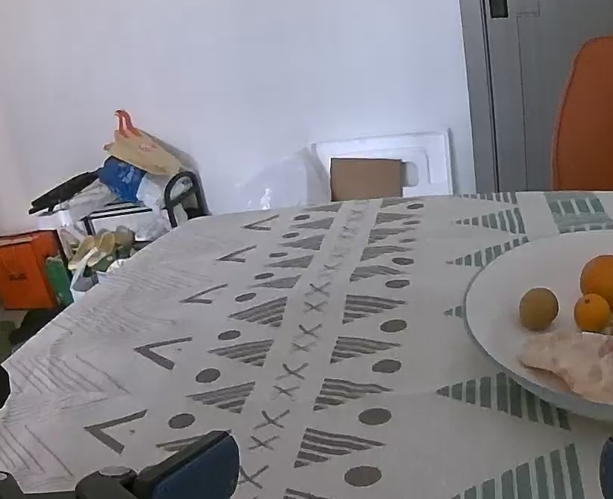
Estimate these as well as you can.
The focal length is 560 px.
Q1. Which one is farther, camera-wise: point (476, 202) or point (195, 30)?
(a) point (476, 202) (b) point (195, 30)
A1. b

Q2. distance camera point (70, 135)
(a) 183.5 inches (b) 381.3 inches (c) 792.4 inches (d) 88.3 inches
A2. d

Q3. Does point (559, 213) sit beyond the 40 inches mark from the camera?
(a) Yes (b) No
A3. b

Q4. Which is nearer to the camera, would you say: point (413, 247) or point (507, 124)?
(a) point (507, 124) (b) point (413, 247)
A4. b

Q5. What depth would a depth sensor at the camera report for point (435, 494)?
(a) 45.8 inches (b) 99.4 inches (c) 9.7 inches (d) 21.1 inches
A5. c

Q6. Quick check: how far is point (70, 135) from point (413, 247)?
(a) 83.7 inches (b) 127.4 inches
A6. a

